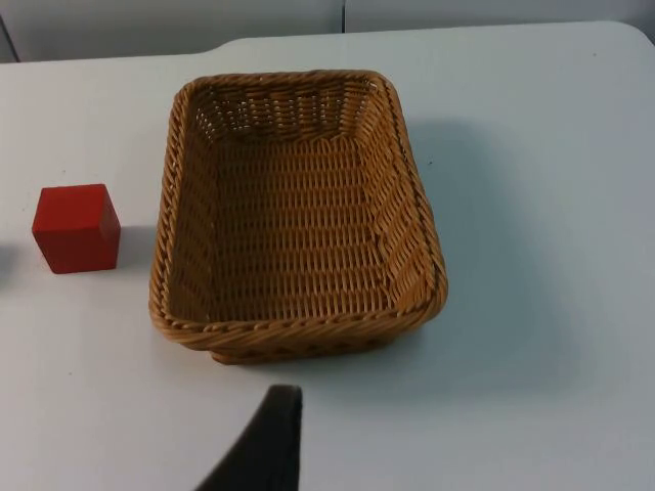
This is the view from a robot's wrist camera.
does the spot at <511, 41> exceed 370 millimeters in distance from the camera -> Yes
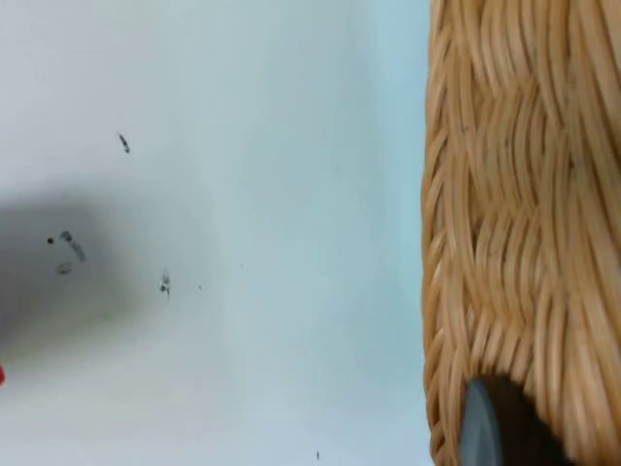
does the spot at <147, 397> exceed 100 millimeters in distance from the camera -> Yes
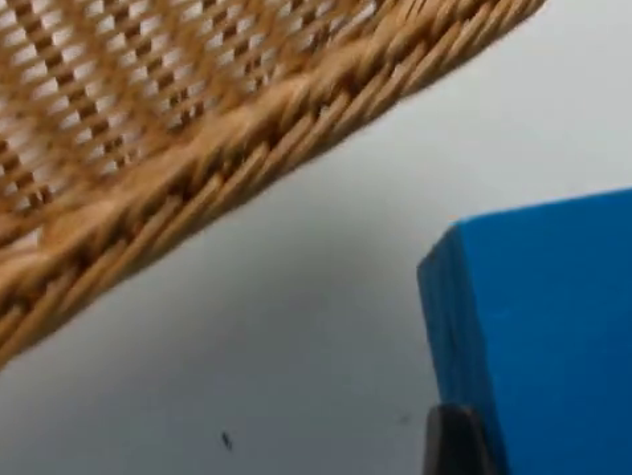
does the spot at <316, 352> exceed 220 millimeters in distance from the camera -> Yes
